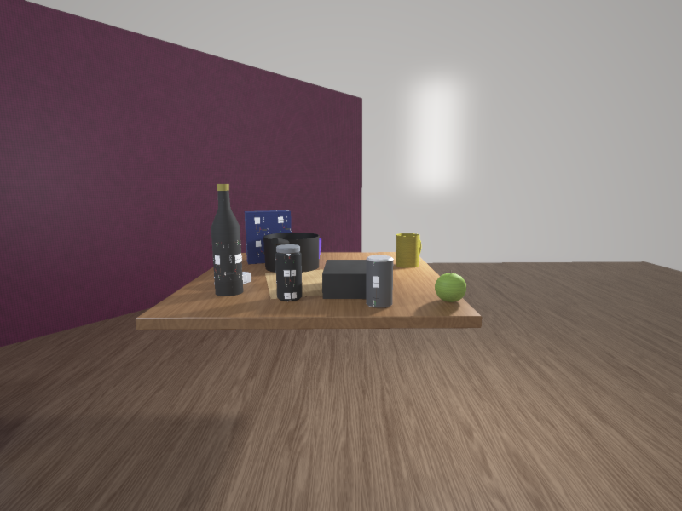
(1) How far into the scene is the jar at pixel (288, 272), counting from the camera?
Solution: 1.00 m.
(2) what is distance of the box at pixel (262, 227) to the camera
Solution: 1.49 m.
(3) From this vantage point, how far off is the mug at pixel (407, 250)?
Solution: 1.40 m.
(4) What's the camera's distance to pixel (332, 254)?
Solution: 1.70 m.
(5) Can you tell how far the pot at pixel (306, 249) is from the camera?
Solution: 1.35 m.
(6) Pixel (358, 256) — depth?
Solution: 1.63 m.
(7) Does the camera see pixel (226, 266) from a shorter distance than pixel (287, 324)? Write 1 for yes and 0 for no.
Solution: 0
(8) Given pixel (248, 429) and pixel (377, 265), return the one closer to the camera.
Solution: Pixel (377, 265).
